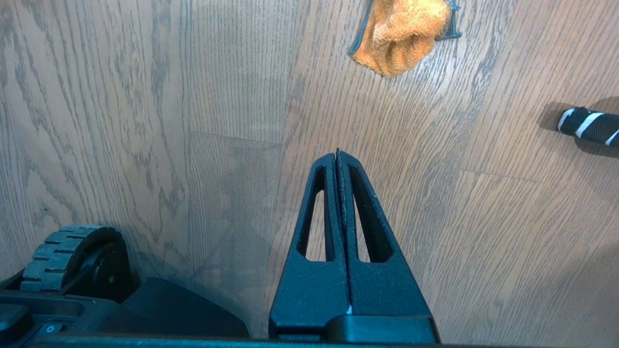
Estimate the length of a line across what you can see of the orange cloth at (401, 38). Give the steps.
True span ≈ 10.7 cm
Endpoints: (355, 38), (446, 38)
Span in pixels = 446 - 355 = 91 px
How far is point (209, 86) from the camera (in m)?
0.407
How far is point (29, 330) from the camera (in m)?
0.308
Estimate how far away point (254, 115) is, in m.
0.419
